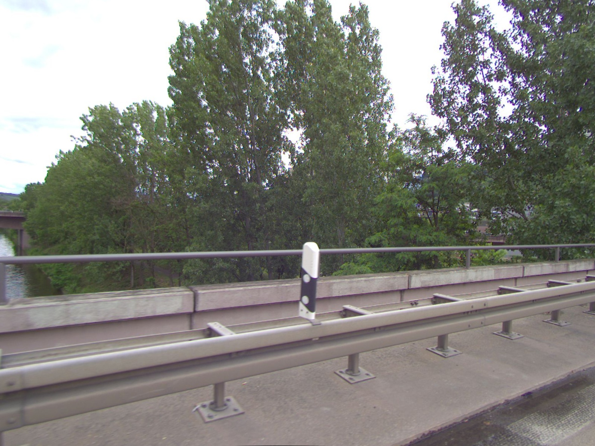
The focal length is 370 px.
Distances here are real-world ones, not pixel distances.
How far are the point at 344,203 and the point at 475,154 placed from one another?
227 inches

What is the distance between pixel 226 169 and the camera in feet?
73.7

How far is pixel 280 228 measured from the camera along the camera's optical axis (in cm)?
2284

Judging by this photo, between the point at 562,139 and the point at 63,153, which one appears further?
the point at 63,153

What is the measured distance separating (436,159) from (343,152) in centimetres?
436

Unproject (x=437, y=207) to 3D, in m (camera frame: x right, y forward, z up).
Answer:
(5.68, 15.21, 0.61)

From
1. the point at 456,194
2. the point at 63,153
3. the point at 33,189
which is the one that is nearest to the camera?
the point at 456,194

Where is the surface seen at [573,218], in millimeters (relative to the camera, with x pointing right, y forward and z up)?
(7356, 10080, 121)

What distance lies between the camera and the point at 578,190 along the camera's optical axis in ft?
33.6

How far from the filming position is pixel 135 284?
48.6m

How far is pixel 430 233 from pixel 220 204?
1781 cm

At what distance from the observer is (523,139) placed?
39.1 ft

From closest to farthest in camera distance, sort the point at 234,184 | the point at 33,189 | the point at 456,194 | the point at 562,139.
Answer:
the point at 562,139 → the point at 456,194 → the point at 234,184 → the point at 33,189

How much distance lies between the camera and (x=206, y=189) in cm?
2219

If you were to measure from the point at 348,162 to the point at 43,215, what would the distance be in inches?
3037

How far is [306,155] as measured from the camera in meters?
17.7

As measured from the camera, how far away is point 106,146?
43.0 meters

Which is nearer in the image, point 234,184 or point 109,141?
point 234,184

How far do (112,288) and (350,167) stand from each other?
4569 cm

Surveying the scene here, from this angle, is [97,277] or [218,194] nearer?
[218,194]

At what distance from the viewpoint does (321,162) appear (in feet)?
50.8

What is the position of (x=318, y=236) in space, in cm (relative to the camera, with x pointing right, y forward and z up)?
(100, 1812, -66)

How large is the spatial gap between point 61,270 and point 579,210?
65696 millimetres
